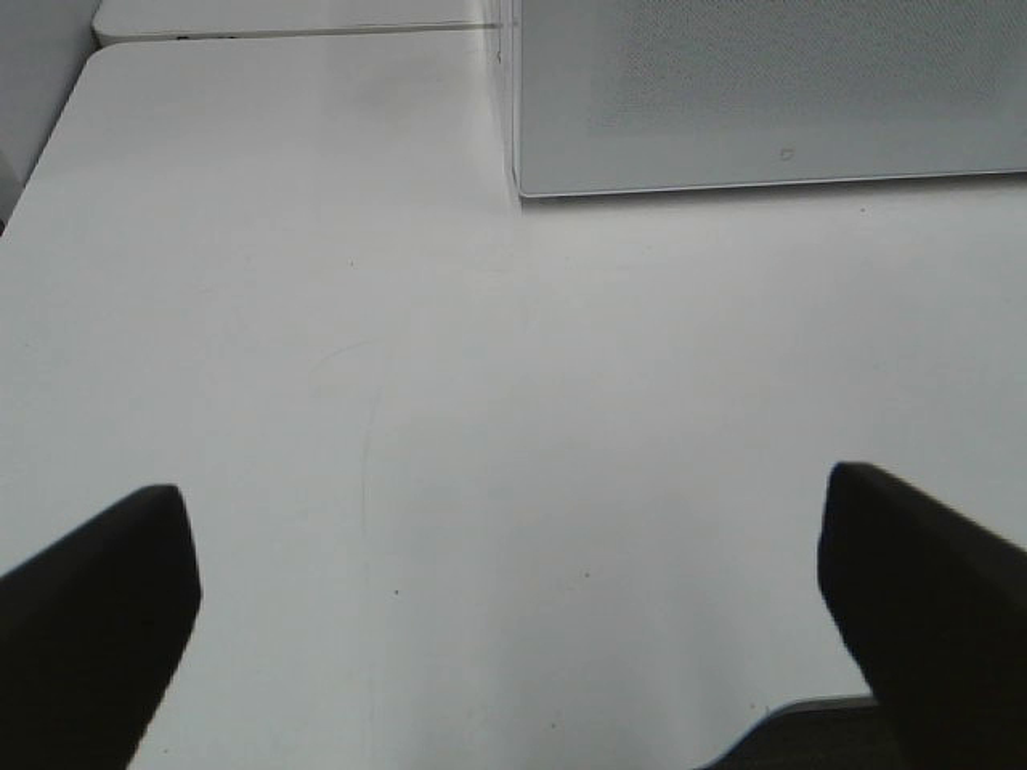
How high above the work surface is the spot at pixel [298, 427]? roughly 0.000m
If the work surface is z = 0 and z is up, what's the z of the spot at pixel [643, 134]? roughly 0.060m
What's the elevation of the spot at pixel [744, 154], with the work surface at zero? roughly 0.039m
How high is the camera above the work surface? roughly 0.367m
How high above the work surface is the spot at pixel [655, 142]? roughly 0.053m
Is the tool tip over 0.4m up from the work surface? nope
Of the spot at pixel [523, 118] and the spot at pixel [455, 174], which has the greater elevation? the spot at pixel [523, 118]
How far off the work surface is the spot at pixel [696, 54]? roughly 0.115m
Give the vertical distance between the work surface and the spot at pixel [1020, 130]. roughly 0.046m
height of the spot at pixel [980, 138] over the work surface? roughly 0.040m
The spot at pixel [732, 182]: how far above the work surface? roughly 0.015m
